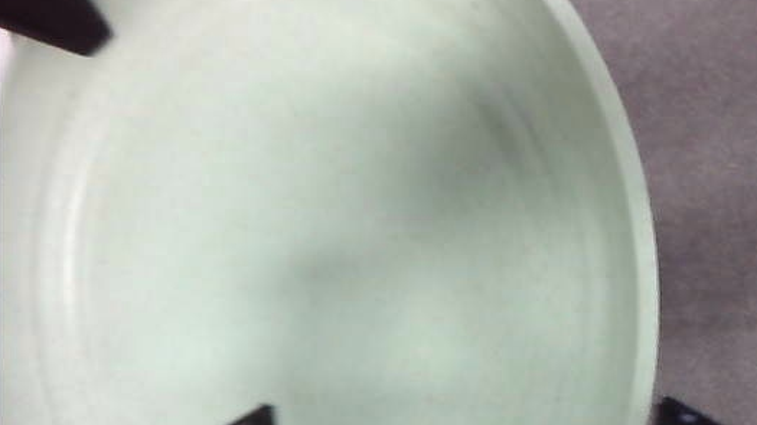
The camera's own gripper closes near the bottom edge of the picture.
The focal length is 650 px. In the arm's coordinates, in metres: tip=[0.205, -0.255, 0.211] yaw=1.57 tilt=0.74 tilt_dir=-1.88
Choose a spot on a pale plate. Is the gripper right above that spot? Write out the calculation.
Pale plate: at (335, 192)
Spot straight below the gripper: (568, 381)
Error right in the image ≈ -0.069 m
Error up in the image ≈ 0.046 m
Image right, in the arm's axes = (cos(yaw), sin(yaw)) = (cos(1.57), sin(1.57)) = (0.001, 1.000)
Image up, in the arm's axes = (-sin(yaw), cos(yaw)) = (-1.000, 0.001)
Move = error right * image right + error up * image up = -0.069 * (0.001, 1.000) + 0.046 * (-1.000, 0.001) = (-0.046, -0.069) m
Goal = tip + move = (0.205, -0.255) + (-0.046, -0.069) = (0.159, -0.324) m
Length of the move = sqrt((-0.046)^2 + (-0.069)^2) = 0.083 m
Lined up (within 0.02 m)? 0.083 >= 0.02, so no
